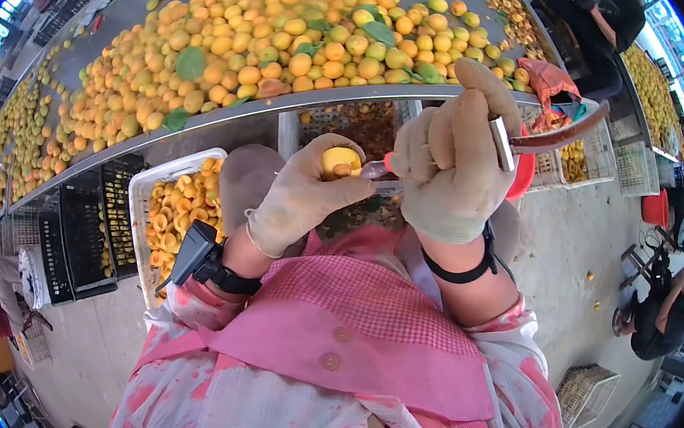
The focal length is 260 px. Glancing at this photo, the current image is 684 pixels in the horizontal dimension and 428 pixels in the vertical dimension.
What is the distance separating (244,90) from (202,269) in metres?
0.35

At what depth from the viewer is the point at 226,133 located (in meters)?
0.80

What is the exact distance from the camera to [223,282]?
24.5cm

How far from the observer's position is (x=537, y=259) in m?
0.88

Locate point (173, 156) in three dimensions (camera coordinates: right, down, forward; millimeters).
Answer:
(-665, -232, 848)

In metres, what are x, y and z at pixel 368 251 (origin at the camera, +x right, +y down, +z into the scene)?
(0.047, 0.069, 0.464)

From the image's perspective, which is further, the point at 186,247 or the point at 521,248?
the point at 521,248

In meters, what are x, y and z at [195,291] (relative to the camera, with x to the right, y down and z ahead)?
(-0.167, 0.088, 0.250)

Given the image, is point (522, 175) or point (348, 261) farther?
point (522, 175)

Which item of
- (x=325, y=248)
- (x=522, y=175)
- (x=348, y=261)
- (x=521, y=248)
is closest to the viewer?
(x=348, y=261)

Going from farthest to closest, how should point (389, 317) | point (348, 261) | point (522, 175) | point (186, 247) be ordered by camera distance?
point (522, 175)
point (348, 261)
point (389, 317)
point (186, 247)

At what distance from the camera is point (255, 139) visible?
0.79m

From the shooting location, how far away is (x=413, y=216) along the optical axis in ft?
0.60

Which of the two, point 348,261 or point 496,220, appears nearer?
point 348,261

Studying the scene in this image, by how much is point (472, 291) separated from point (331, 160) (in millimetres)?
202

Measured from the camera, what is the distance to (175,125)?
397mm

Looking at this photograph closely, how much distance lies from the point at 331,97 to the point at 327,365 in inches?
15.40

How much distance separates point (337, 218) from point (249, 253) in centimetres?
59.9

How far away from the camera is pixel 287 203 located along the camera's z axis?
23.3 centimetres

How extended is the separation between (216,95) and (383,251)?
1.446 feet

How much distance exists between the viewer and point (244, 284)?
258 mm

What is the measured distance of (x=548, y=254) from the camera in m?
0.88

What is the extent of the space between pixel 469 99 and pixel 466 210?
64 millimetres
